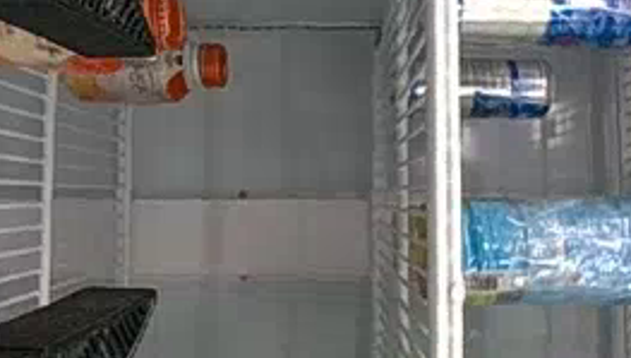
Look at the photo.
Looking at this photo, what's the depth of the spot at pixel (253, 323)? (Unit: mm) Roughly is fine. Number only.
591
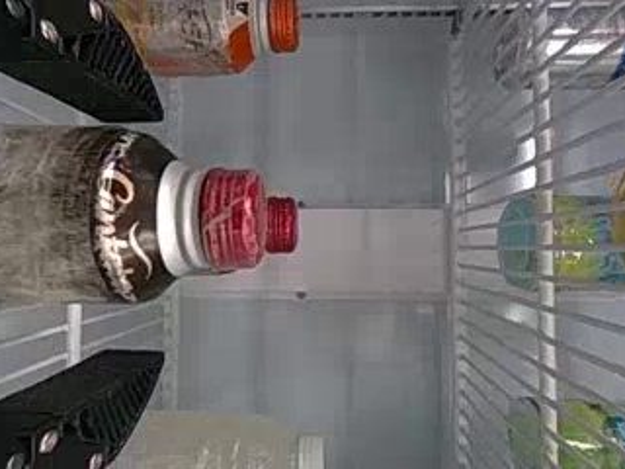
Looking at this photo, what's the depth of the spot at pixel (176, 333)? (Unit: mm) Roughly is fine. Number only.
431
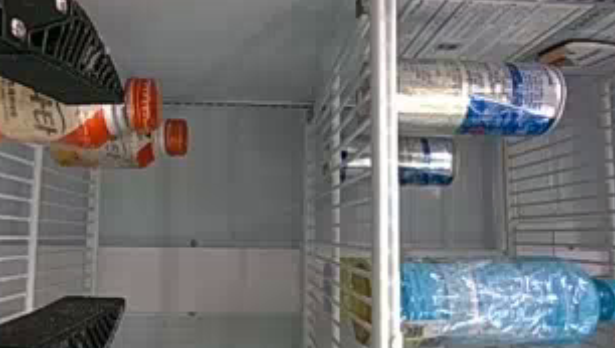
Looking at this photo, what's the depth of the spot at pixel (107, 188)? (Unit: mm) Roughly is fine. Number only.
561
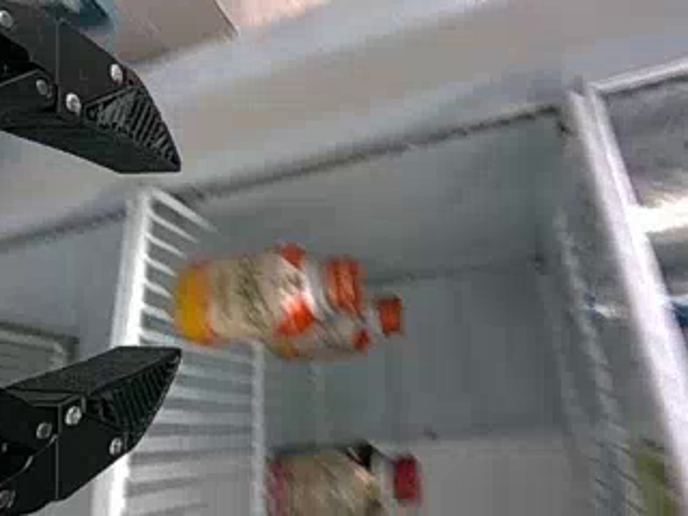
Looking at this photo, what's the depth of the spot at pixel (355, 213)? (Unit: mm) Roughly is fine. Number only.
407
